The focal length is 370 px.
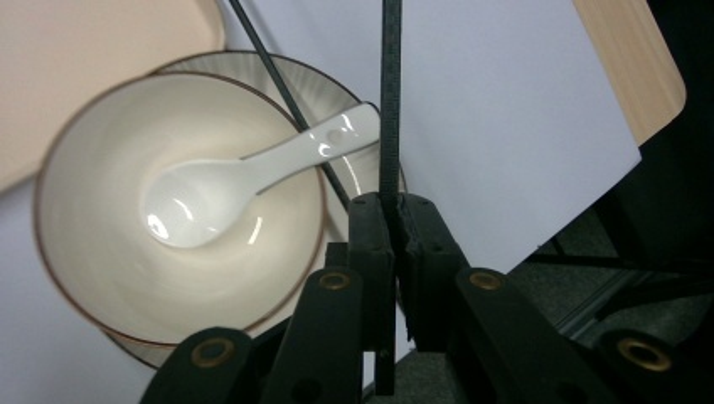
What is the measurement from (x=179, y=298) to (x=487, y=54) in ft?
0.84

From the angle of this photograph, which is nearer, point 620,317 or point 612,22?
point 612,22

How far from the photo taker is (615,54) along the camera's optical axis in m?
0.31

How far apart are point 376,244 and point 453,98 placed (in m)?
0.21

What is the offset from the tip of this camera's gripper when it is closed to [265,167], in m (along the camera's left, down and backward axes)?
(0.050, -0.022, -0.054)

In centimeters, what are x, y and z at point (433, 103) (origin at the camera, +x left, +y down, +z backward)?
(-5.4, -6.8, -25.6)

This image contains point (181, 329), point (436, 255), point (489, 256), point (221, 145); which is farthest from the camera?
point (489, 256)

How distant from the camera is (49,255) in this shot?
0.14 metres

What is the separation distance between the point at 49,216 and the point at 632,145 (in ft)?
1.25

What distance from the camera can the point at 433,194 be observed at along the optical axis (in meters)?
0.26

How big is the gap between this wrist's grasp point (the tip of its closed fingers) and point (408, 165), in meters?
0.14

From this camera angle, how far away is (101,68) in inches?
8.12

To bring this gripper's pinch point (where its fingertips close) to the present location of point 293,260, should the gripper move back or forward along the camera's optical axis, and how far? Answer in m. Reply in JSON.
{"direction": "forward", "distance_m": 0.071}

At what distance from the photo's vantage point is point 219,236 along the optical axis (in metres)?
0.20

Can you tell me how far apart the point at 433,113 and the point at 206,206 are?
0.527ft

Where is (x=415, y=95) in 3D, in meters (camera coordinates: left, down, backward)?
(-0.040, -0.073, -0.253)

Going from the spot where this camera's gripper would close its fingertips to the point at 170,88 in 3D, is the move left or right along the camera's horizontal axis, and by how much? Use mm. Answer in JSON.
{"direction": "left", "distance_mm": 88}

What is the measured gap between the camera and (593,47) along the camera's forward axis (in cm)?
28.6

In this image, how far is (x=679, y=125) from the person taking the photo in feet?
2.11

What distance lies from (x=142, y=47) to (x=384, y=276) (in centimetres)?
21.4

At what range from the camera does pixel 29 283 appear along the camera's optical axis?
0.20 metres

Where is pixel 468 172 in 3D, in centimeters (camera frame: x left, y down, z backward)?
(-8.1, -2.1, -26.2)

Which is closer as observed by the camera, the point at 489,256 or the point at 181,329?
the point at 181,329

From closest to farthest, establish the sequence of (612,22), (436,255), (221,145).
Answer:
(436,255)
(221,145)
(612,22)

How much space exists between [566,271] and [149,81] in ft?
3.88

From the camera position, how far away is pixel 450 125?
259 mm

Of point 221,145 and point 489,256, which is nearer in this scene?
point 221,145
